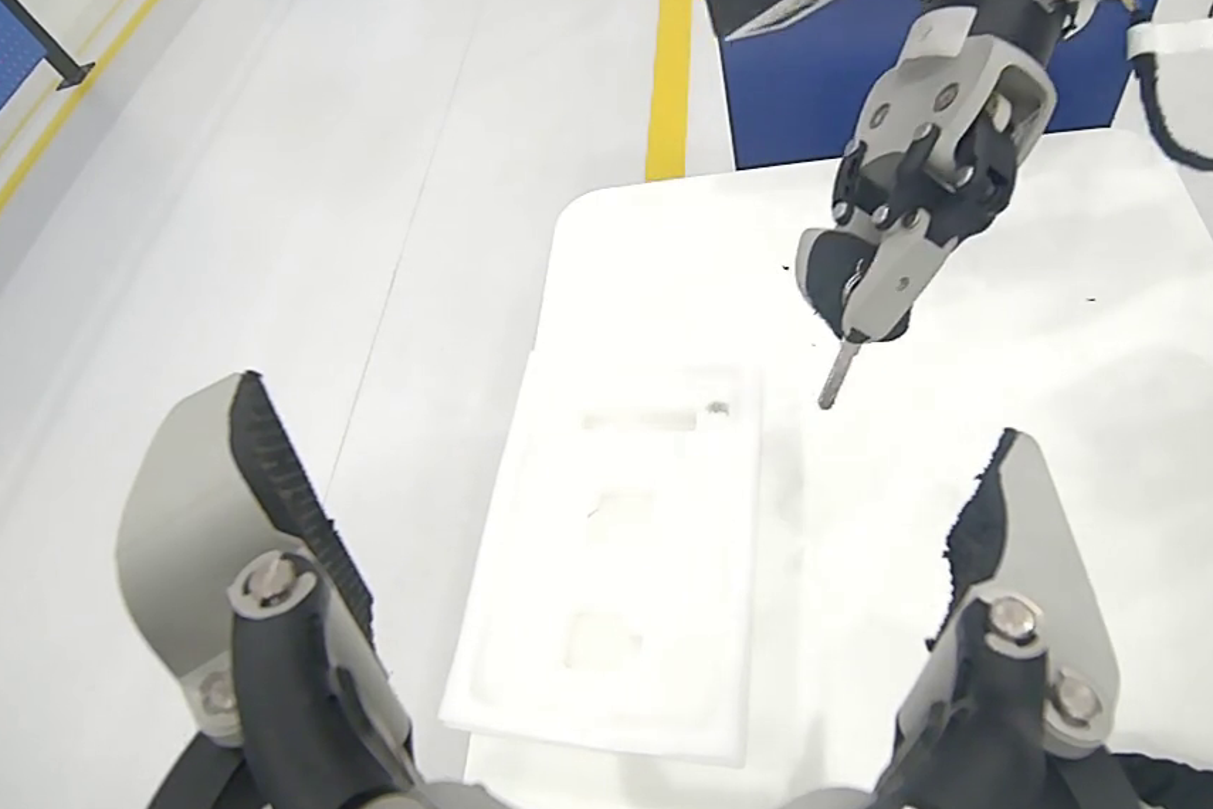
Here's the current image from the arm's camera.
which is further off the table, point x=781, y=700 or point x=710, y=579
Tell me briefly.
It's point x=710, y=579.

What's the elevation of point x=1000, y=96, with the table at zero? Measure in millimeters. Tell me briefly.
It's 313 millimetres up.

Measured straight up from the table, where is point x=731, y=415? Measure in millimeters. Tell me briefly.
Its height is 31 millimetres.

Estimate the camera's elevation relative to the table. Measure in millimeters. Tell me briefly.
The camera is at 489 millimetres.

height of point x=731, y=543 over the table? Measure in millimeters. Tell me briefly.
It's 35 millimetres up.

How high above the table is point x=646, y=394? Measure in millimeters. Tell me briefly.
Its height is 31 millimetres.

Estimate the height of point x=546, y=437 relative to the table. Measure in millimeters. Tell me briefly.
Its height is 32 millimetres.

